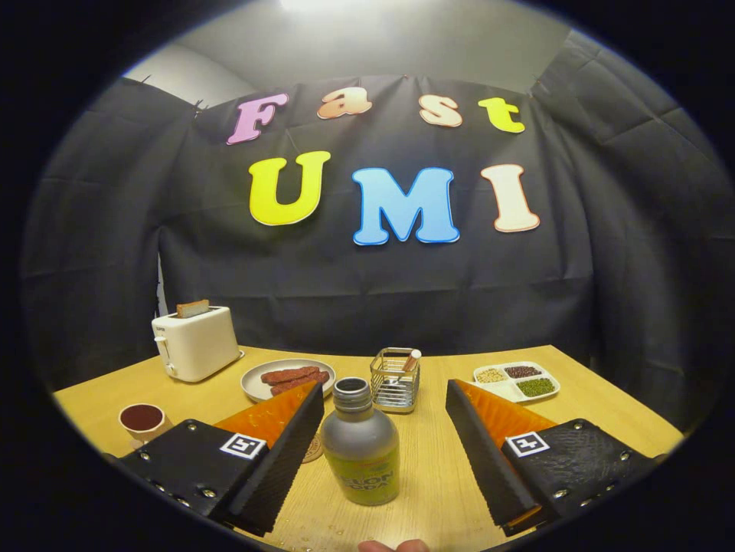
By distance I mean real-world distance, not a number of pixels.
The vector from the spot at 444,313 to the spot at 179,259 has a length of 42.7 inches.
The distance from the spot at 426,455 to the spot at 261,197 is 37.2 inches.
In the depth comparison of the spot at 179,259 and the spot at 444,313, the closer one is the spot at 444,313.
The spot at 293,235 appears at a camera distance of 31.3 inches.
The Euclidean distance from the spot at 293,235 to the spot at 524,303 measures 30.4 inches.
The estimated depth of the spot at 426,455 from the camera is 9.3 inches.
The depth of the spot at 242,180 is 32.8 inches.
